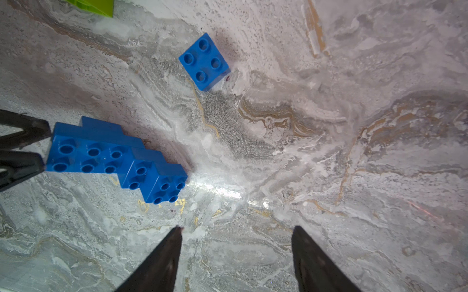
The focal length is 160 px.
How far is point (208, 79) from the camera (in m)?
0.143
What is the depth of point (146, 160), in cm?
15.1
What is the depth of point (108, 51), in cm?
16.3
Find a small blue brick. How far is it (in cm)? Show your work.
Pixel: (202, 60)
Edge pixels: (188, 73), (219, 52)
Size in pixels = sqrt((219 - 188)^2 + (73 - 52)^2) = 37 px
Physical size: about 3.2 cm
Depth = focal length * physical size / size in pixels = 160 * 3.2 / 37 = 13.8 cm
